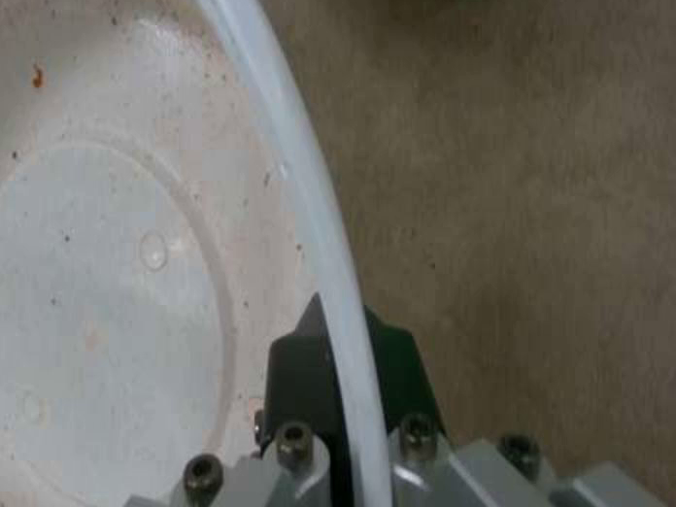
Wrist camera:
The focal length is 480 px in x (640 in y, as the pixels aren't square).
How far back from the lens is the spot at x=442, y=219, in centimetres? It's about 68.2 cm away.
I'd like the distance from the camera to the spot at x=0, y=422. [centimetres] The spot at x=0, y=422 sits about 16.8 cm away.
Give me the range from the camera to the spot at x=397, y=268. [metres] Close to 0.701 m.
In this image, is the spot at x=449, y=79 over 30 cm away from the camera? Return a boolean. true
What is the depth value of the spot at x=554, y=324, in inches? About 25.3 in from the camera.
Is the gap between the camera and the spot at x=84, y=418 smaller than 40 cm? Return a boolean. true
